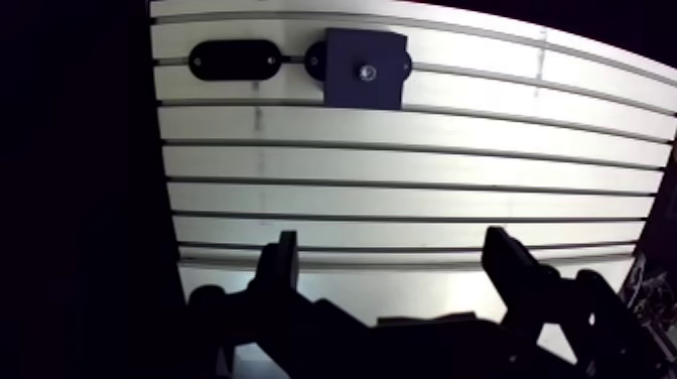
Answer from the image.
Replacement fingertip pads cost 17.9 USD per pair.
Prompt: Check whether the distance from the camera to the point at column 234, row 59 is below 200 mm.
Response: no

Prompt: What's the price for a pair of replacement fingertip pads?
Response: A pair costs 17.9 USD.

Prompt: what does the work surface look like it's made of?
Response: It looks like metal, probably aluminum.

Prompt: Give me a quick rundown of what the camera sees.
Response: Open gripper jaws are in the foreground, over a pale slotted work surface. A dark square block with a round fitting on it sits toward the back, next to a dark rounded plate. The surroundings are mostly in deep shadow, with some wires visible at the right edge.

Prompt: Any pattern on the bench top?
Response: Yes, parallel grooves run across it from side to side.

